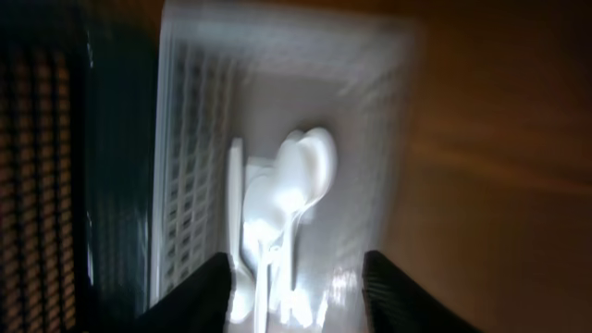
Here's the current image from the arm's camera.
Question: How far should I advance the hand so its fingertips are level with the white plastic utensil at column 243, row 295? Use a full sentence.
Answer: In the gripper's forward direction, the gap from the tips to the white plastic utensil at column 243, row 295 measures 0.124 m.

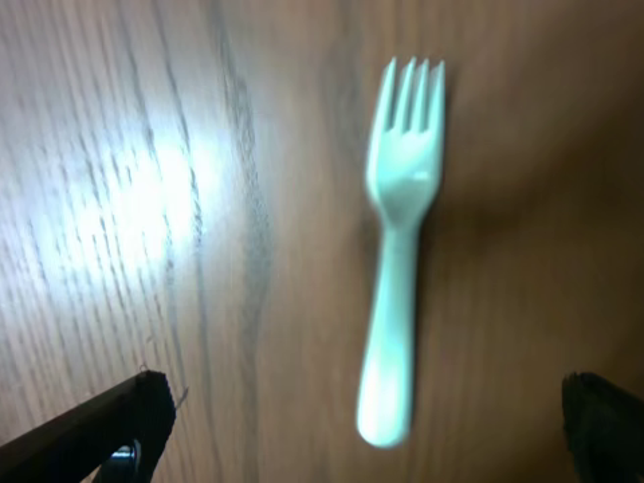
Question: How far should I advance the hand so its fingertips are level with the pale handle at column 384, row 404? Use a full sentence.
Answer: In the gripper's forward direction, the gap from the tips to the pale handle at column 384, row 404 measures 0.072 m.

